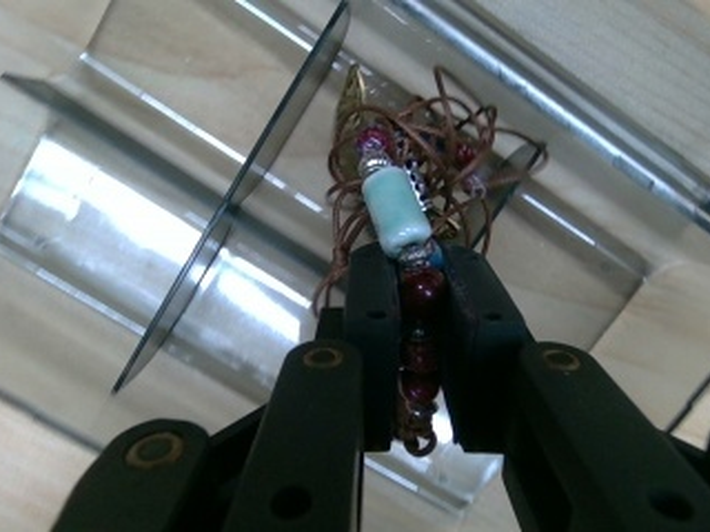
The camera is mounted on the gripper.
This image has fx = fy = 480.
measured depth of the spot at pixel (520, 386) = 7.0 cm
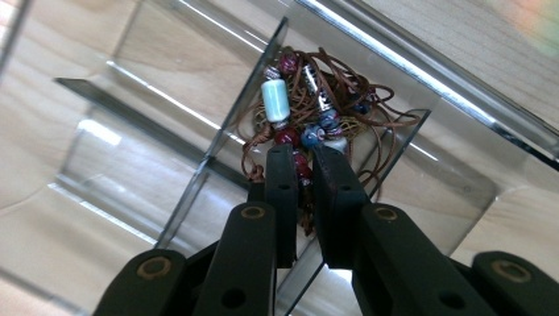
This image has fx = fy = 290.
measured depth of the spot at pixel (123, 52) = 12.3 cm
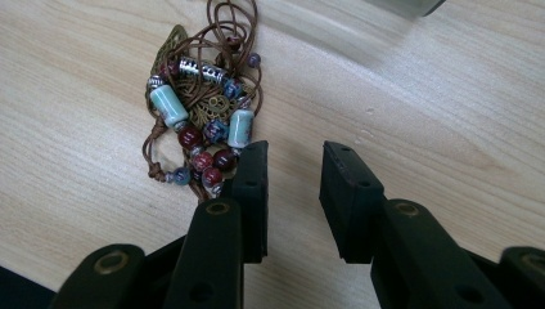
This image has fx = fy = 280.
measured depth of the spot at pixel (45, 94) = 12.5 cm
